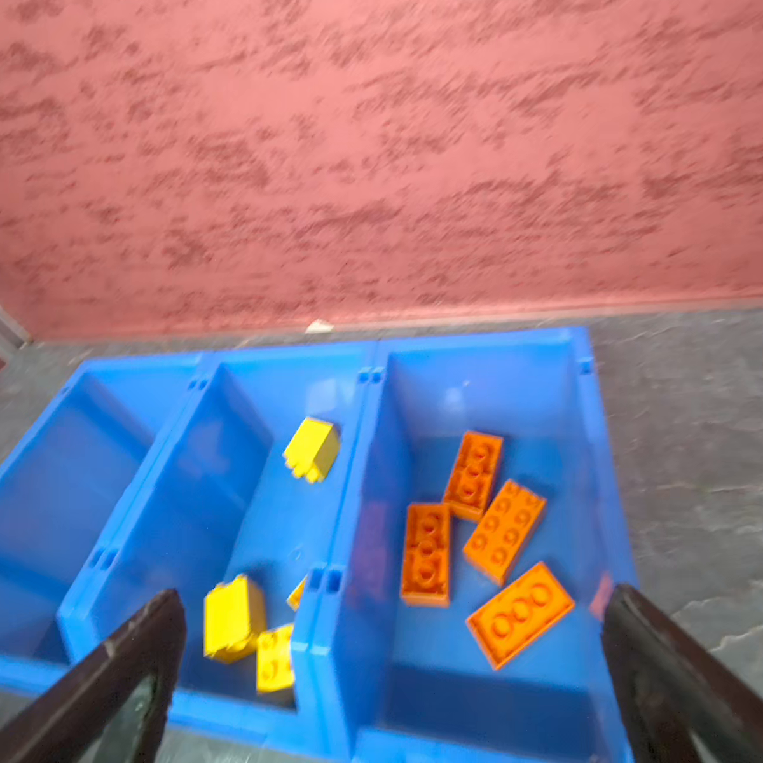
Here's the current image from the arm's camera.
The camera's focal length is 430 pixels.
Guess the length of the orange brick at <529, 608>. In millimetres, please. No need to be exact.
66
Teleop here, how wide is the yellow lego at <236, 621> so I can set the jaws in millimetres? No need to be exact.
43
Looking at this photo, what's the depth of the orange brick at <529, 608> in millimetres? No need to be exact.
286
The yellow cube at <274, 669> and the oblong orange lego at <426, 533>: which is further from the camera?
oblong orange lego
